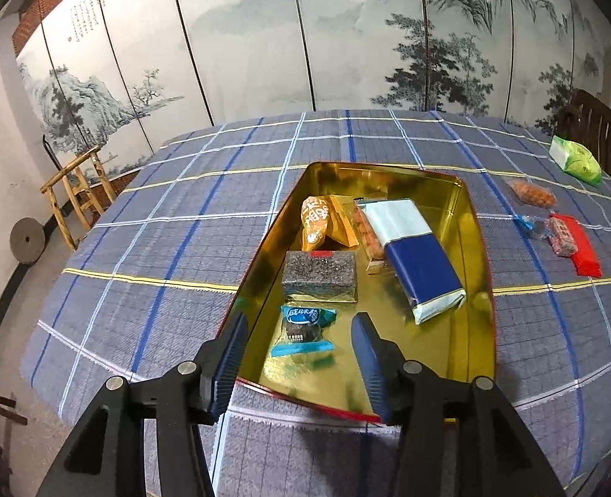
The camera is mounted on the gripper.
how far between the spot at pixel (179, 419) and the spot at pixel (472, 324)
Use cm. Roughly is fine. 20 cm
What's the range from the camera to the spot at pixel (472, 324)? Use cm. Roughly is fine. 17 cm
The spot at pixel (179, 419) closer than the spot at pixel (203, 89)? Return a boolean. True
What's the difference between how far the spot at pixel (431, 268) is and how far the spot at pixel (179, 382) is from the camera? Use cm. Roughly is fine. 13 cm
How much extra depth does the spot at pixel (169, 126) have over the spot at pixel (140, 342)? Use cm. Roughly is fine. 91 cm
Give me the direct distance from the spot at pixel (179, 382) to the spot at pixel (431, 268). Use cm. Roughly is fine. 19 cm
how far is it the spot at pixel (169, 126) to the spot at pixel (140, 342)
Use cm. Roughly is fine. 131 cm
